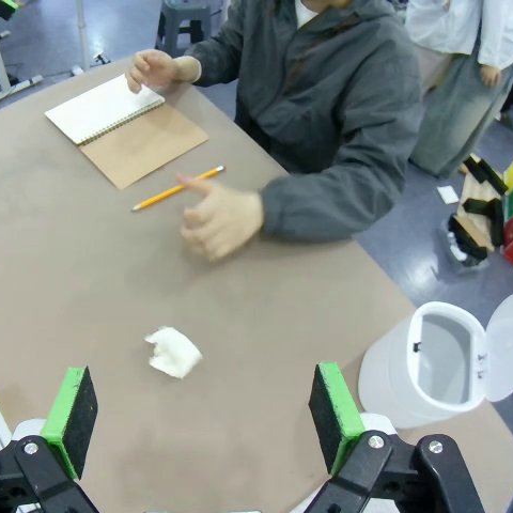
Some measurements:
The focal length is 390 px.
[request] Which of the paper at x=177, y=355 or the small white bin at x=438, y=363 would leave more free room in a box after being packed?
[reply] The paper.
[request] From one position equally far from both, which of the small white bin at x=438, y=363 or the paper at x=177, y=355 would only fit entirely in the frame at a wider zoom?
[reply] The small white bin.
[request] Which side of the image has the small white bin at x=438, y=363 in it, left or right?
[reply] Right.
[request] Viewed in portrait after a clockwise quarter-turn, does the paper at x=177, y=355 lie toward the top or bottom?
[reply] Top.
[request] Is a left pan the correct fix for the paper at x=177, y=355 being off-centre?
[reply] Yes.
